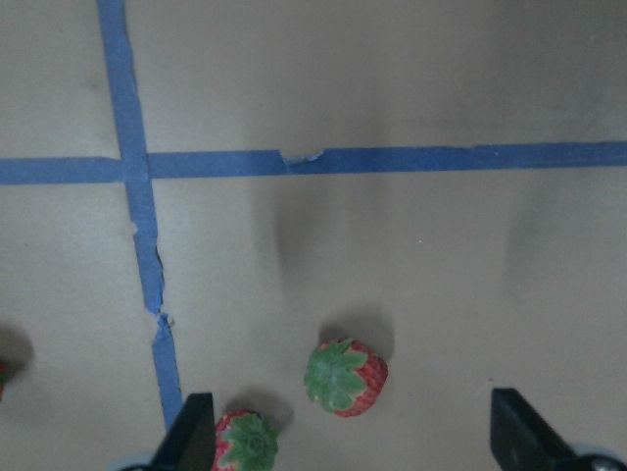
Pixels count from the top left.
How deep is the strawberry at pixel 345,377 relative to the fingertips, in the gripper's pointing direction? Answer: 17 millimetres
